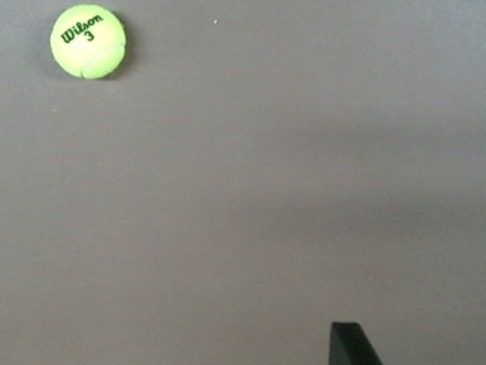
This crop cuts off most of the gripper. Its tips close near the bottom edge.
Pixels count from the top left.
Compared with the jaws, the ball is off to the left.
To be level with the ball, the gripper must still advance 36.1 cm.
In the wrist view, the vertical jog that puts the tool tip in line with the ball is 11.6 cm up.
